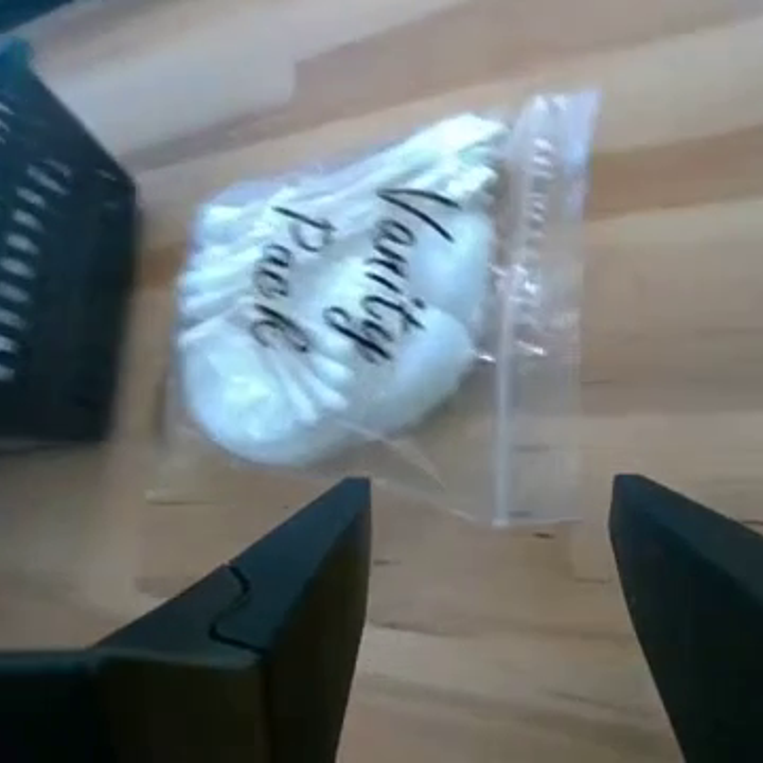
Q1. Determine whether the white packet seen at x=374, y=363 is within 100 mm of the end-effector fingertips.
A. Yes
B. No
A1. A

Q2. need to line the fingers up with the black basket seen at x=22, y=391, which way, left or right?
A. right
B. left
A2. B

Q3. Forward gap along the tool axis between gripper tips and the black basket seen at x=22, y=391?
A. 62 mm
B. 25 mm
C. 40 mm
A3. A

